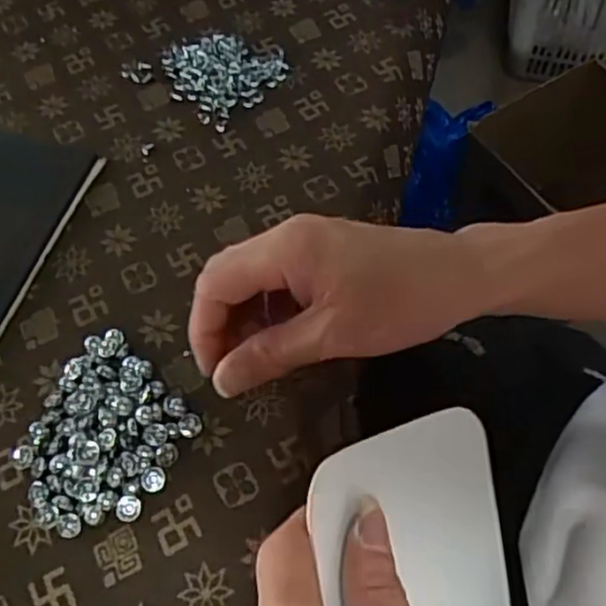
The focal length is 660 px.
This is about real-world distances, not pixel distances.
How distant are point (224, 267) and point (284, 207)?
0.384 ft

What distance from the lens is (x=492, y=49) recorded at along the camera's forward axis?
145.9 cm

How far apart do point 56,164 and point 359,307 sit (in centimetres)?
25.5

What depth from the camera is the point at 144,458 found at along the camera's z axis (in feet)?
1.136

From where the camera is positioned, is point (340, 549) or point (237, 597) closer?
point (340, 549)

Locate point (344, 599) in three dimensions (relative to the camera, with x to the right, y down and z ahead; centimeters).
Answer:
(1.4, 10.5, 24.9)

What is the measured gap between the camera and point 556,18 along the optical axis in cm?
122.5

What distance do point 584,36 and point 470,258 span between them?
3.761 feet

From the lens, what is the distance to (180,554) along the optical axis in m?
0.332

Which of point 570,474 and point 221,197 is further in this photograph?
point 221,197

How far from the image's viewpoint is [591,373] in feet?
1.742

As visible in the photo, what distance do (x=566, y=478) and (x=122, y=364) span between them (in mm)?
251

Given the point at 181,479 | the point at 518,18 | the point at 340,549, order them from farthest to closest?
the point at 518,18 → the point at 181,479 → the point at 340,549

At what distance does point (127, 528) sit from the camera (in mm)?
337

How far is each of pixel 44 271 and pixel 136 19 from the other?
0.227 metres

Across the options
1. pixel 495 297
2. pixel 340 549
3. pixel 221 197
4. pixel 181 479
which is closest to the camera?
pixel 340 549

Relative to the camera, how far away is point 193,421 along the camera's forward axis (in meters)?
0.356

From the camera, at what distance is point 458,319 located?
316 millimetres

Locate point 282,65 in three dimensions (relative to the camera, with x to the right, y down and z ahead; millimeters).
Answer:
(-15, -172, 464)

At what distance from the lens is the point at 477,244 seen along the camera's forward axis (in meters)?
0.308

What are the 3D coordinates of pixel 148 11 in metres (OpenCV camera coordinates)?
(-0.123, -0.231, 0.501)

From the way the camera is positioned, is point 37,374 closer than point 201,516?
No

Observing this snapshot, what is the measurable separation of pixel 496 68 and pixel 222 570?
1.454m
